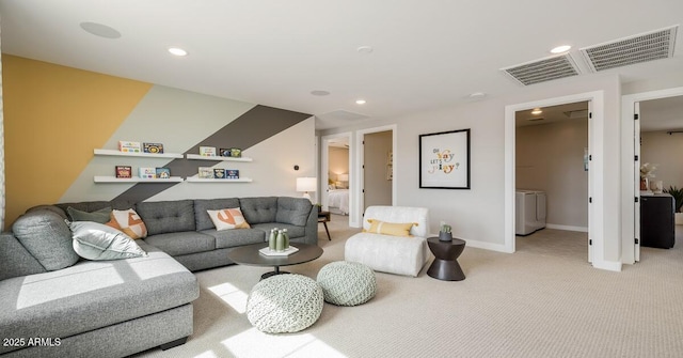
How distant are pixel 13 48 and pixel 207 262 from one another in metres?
2.86

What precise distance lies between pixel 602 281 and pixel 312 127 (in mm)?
4742

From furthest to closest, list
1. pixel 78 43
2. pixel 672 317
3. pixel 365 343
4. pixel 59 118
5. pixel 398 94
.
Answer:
1. pixel 398 94
2. pixel 59 118
3. pixel 78 43
4. pixel 672 317
5. pixel 365 343

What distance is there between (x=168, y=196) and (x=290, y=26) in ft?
9.81

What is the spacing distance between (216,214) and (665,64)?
18.0 ft

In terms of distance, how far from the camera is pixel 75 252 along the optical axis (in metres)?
2.28

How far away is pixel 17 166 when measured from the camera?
10.5 ft

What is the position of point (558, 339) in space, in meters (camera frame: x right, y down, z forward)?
(1.48, 1.09, 2.07)

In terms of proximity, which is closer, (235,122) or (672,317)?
(672,317)

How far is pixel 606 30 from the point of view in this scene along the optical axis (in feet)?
8.38

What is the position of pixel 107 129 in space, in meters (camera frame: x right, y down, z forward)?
(-2.86, -0.60, 3.71)

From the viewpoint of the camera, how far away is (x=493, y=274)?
3.48 meters

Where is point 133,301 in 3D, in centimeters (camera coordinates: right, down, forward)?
(-124, 73, 181)

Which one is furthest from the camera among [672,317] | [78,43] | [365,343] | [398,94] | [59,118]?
[398,94]

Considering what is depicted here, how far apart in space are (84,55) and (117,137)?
40.0 inches

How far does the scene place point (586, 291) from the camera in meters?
2.96

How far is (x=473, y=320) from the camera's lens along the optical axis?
7.66 ft

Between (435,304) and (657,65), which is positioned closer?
(435,304)

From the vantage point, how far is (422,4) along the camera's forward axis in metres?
2.21

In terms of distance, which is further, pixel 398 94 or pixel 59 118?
pixel 398 94

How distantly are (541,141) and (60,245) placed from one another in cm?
819

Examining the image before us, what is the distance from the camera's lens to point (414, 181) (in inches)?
225

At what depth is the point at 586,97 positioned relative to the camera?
383cm
